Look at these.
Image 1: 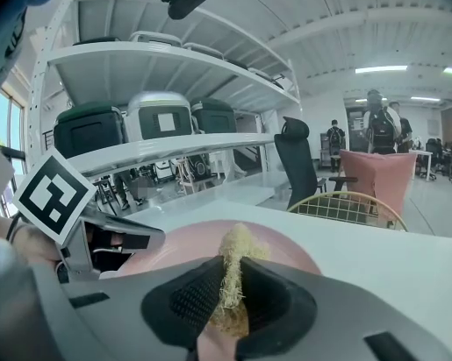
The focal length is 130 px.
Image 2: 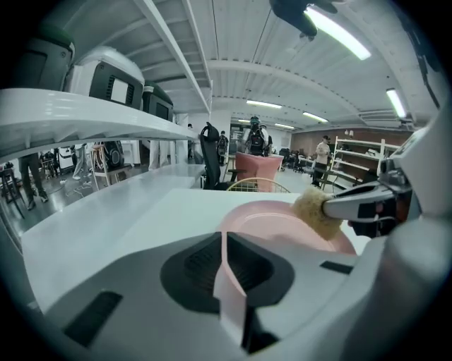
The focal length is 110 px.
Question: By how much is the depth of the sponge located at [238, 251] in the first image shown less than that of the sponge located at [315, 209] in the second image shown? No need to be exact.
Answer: 3cm.

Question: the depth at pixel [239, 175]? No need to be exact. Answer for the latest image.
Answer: 154cm.

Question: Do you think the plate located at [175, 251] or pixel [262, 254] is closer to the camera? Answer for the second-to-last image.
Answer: Pixel [262, 254].

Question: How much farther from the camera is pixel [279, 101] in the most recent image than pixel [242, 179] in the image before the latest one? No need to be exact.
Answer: 164cm.

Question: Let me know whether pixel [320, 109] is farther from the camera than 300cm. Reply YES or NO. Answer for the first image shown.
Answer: YES.

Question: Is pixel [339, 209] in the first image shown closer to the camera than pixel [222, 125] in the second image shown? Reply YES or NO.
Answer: YES.

